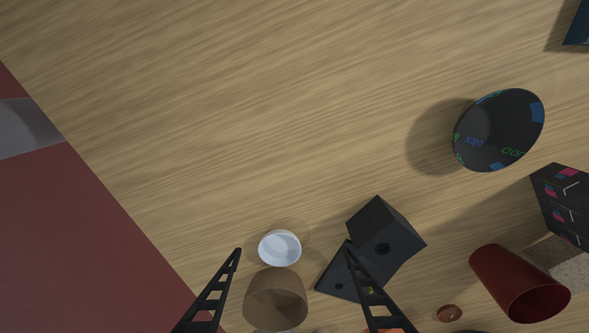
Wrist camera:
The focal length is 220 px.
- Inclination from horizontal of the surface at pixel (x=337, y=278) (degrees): 0
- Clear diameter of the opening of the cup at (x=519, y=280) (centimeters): 9
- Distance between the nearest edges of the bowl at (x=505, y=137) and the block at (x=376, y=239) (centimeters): 11
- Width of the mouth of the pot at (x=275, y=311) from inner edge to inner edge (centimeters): 12
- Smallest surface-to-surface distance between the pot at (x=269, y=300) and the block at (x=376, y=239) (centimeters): 14
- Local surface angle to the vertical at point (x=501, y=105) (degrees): 43
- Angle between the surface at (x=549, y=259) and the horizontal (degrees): 90
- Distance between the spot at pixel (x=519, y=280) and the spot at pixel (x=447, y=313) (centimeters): 21
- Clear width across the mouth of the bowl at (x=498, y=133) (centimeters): 11
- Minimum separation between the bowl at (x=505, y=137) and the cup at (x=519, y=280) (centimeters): 18
